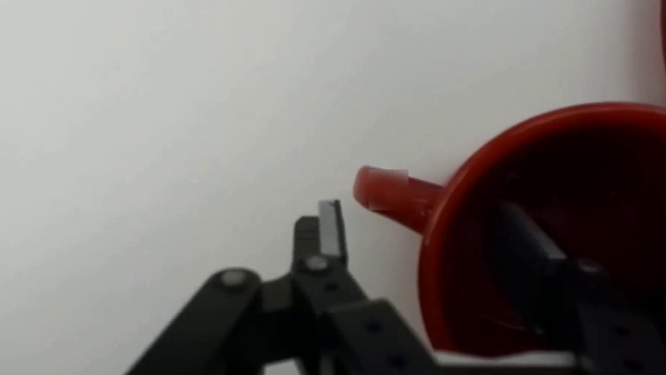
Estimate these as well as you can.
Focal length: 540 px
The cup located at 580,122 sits 14.0 cm from the camera.
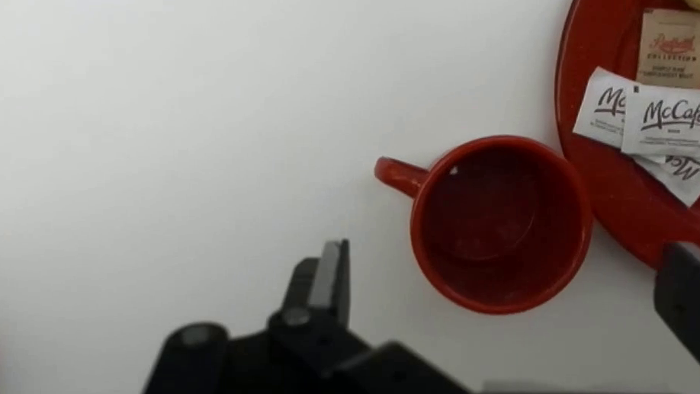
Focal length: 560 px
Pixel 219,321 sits 38.5 cm from the camera.
